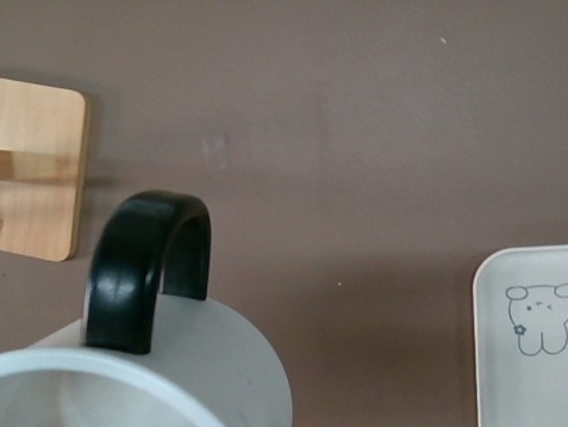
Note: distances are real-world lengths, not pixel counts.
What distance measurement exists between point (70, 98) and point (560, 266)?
18.08 inches

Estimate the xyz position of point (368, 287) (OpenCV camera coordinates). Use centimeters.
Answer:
(7.6, 6.7, 48.0)

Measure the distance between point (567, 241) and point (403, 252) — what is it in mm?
138

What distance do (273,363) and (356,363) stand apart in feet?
1.08

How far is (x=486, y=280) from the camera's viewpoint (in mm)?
458

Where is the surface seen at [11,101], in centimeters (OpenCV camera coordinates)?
(-25.2, -10.3, 52.5)

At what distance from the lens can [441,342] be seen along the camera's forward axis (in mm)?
470

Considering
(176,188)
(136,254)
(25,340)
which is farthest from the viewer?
(25,340)

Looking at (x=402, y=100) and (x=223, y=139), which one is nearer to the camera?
(x=402, y=100)

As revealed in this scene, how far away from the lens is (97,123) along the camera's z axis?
51.8 cm

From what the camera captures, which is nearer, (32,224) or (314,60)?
(314,60)

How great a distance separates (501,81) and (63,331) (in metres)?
0.42

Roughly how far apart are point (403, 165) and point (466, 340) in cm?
16.5

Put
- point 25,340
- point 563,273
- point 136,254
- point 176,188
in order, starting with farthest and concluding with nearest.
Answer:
point 25,340 > point 176,188 > point 563,273 > point 136,254

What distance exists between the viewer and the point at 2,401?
5.97 inches

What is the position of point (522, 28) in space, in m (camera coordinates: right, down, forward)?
(0.196, -0.151, 0.446)

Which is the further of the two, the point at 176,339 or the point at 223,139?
the point at 223,139

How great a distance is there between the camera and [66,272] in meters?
0.53

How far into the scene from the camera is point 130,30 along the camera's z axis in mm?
507

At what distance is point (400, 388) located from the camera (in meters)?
0.48

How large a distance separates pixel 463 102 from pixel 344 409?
293mm

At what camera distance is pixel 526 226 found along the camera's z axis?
1.484 ft

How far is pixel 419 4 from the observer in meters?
0.46
